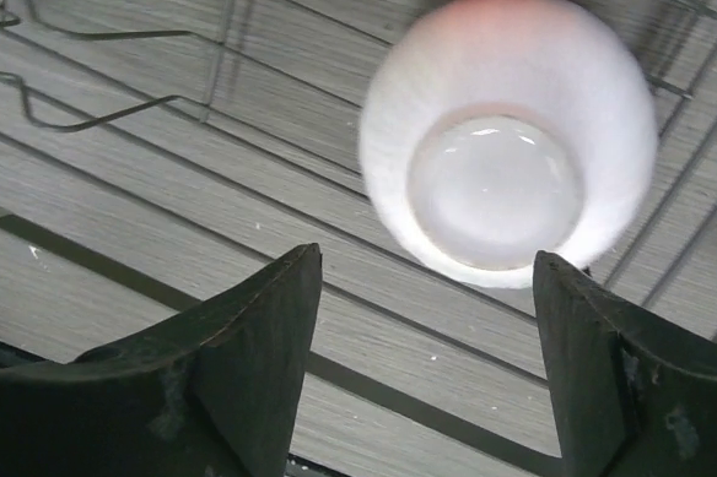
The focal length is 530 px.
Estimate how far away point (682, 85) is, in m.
0.228
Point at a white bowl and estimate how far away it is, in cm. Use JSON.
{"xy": [508, 140], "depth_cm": 16.0}
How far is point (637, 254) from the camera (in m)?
0.263
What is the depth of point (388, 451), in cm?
35.5
